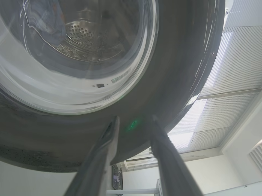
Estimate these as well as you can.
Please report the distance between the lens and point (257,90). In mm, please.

1292 mm

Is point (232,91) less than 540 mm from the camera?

Nope

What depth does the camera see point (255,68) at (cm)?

116.8 cm

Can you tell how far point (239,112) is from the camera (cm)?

146.2 cm

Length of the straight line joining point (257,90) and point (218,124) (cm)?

56.3 cm

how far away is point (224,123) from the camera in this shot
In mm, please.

1556 mm

